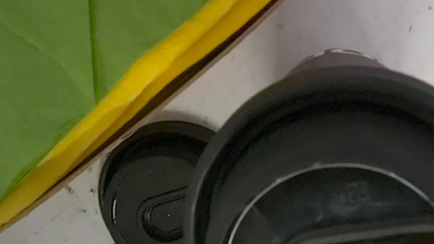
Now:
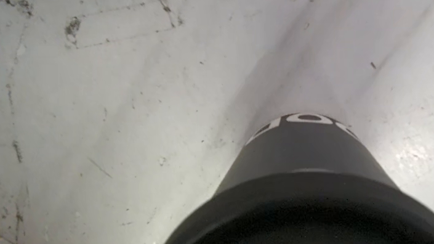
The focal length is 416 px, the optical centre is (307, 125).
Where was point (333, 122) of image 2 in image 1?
out of view
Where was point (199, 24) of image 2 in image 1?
out of view
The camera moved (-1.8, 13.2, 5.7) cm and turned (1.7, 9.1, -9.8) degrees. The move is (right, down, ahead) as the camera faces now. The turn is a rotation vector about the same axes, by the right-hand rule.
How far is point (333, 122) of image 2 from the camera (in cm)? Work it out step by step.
Same point in image 1: out of view, so can't triangulate
Estimated depth ≈ 19.9 cm
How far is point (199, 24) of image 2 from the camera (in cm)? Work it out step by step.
Same point in image 1: out of view, so can't triangulate
Estimated depth ≈ 18.7 cm
